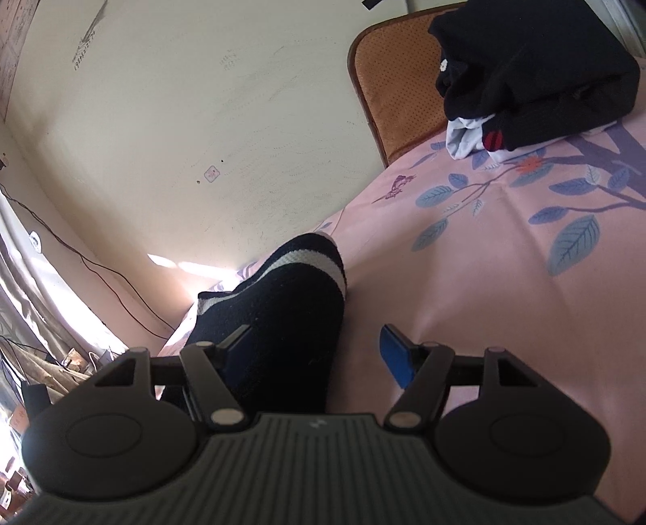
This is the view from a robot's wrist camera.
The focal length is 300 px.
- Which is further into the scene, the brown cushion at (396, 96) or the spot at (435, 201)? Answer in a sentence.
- For the brown cushion at (396, 96) versus the spot at (435, 201), the deeper object is the brown cushion at (396, 96).
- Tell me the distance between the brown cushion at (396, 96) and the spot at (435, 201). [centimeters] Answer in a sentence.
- The brown cushion at (396, 96) and the spot at (435, 201) are 22 cm apart.
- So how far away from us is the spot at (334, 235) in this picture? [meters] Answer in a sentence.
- Measured from the camera, the spot at (334, 235) is 0.44 m away.
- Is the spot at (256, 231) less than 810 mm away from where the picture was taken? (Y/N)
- Y
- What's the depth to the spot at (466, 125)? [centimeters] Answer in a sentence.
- The distance from the camera to the spot at (466, 125) is 26 cm.
